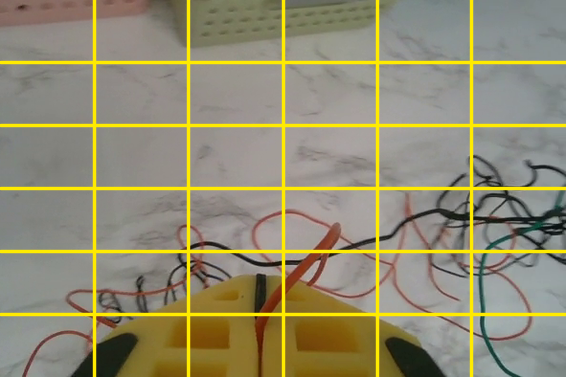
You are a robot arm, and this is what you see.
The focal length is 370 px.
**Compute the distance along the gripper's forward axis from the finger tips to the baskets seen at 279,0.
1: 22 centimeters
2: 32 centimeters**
1

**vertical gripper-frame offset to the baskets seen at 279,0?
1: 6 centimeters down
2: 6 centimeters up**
2

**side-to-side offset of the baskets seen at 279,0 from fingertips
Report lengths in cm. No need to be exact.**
1 centimeter right

